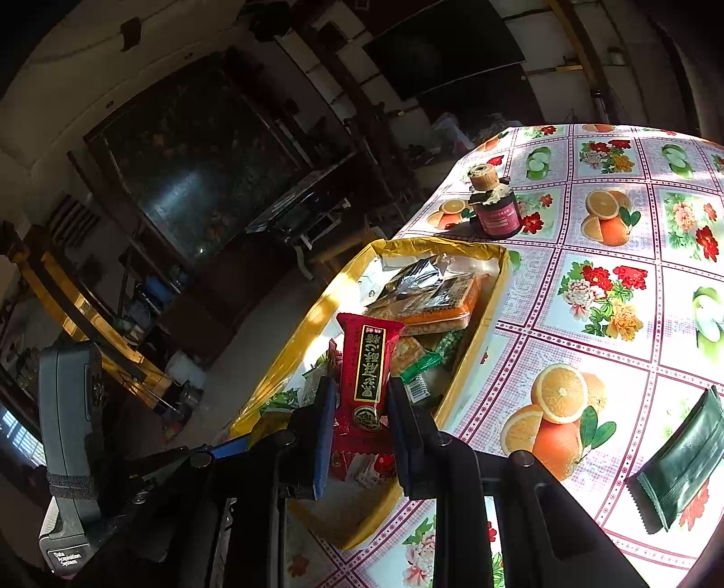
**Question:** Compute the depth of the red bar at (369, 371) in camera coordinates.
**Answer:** approximately 11.6cm

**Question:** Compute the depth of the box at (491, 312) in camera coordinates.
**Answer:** approximately 21.2cm

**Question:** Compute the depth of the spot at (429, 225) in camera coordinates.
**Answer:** approximately 40.9cm

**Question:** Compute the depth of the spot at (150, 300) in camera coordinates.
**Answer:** approximately 220.3cm

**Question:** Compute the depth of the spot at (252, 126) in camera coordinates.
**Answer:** approximately 257.5cm

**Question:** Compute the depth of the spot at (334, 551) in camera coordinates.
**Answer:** approximately 15.9cm

